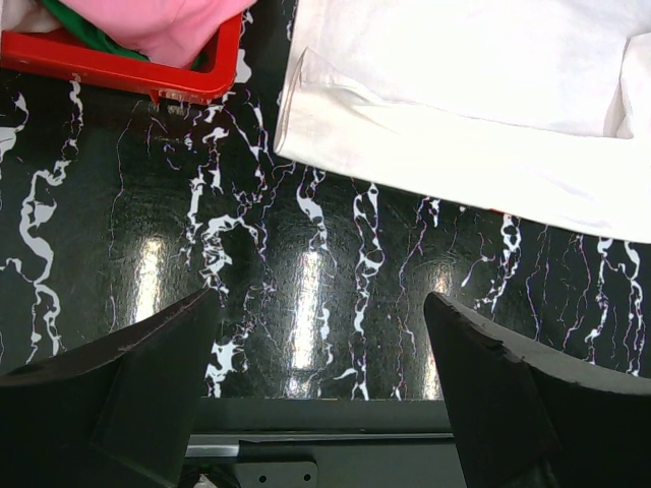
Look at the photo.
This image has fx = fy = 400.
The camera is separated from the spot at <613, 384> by 6.3 cm.
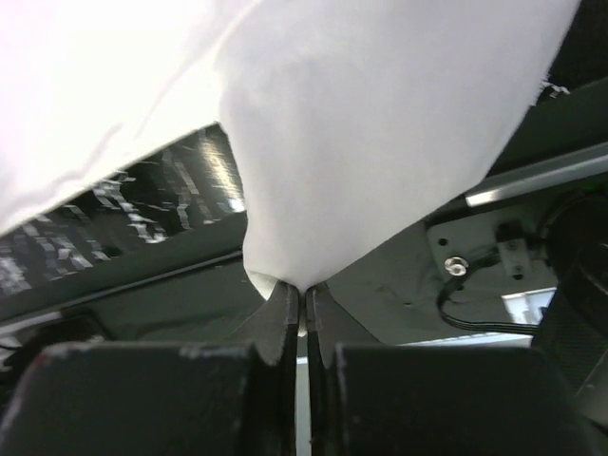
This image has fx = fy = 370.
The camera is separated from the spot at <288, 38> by 22.4 cm.
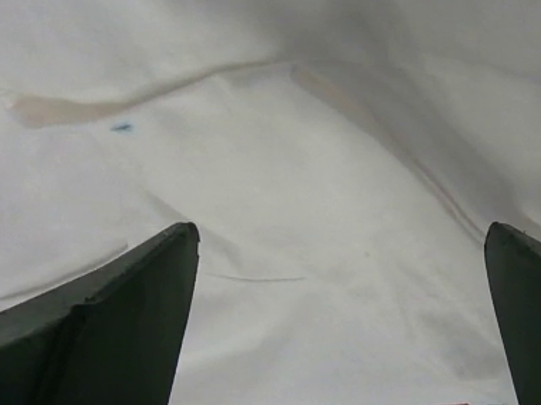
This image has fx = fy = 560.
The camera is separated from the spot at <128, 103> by 20.1 cm.
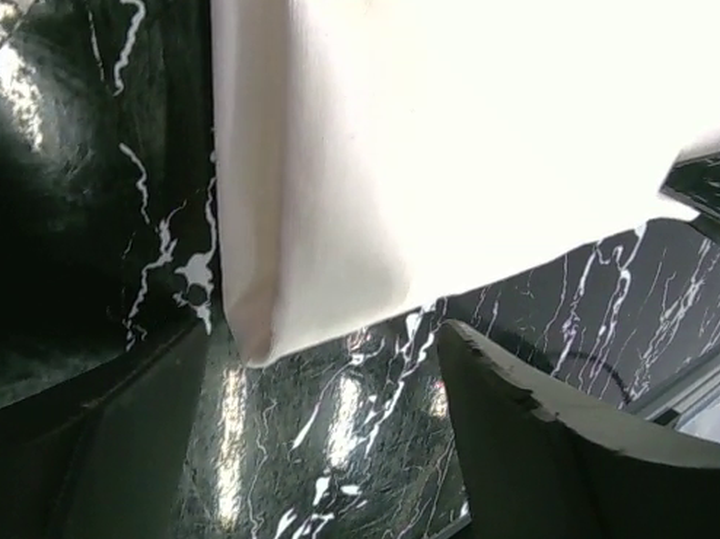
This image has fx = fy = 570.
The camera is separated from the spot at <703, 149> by 26.4 cm.
